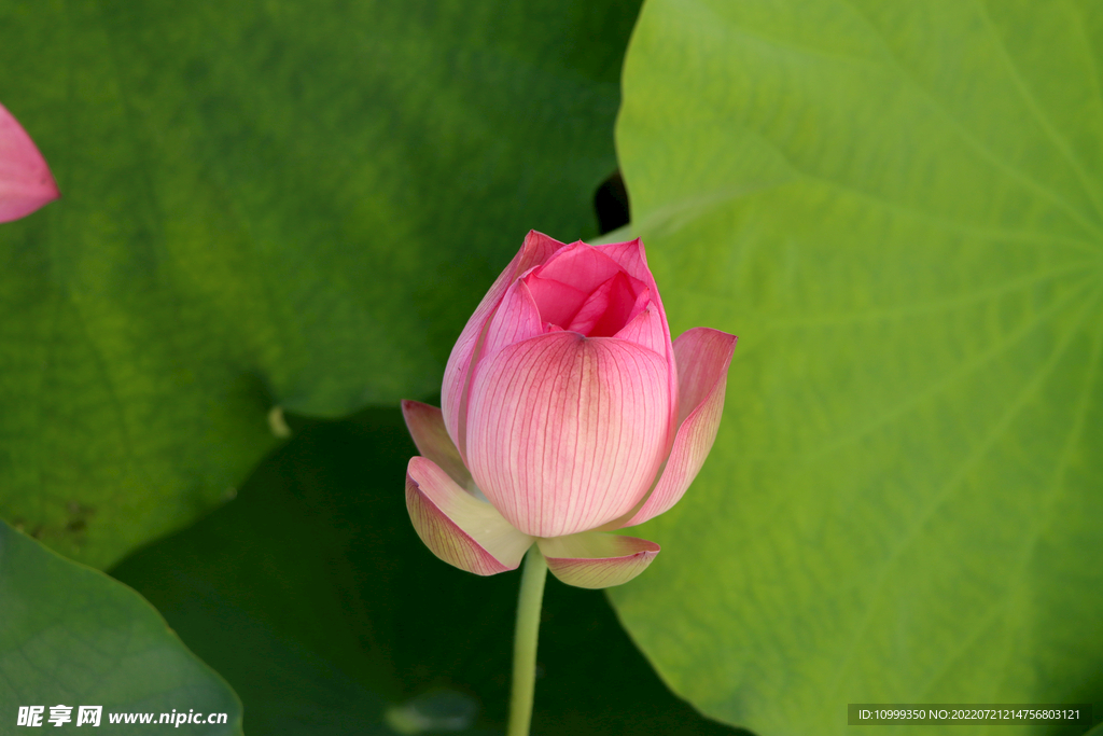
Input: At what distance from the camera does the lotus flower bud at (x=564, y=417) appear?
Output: 24.0 cm.
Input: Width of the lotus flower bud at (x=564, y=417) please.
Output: Probably around 9.5 cm.
